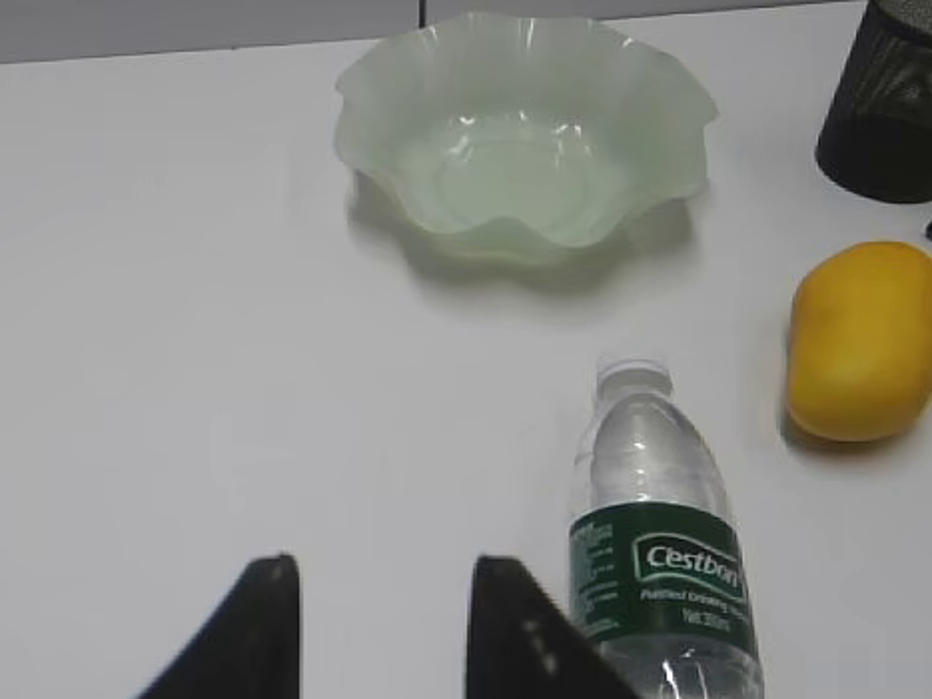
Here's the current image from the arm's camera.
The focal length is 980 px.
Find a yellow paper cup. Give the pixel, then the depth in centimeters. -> I'd need a view that shows the yellow paper cup, and this one doesn't.
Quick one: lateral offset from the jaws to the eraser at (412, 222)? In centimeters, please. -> I don't see an eraser.
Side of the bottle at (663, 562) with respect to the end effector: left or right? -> Right.
